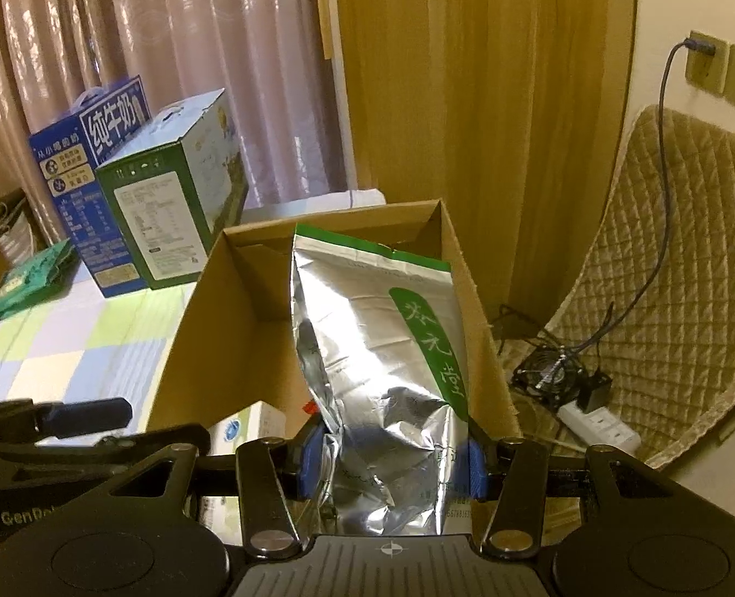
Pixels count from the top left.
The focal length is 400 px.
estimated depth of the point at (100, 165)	407 mm
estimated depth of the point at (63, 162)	393 mm
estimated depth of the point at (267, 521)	60 mm
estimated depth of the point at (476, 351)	266 mm
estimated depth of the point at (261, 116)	1295 mm
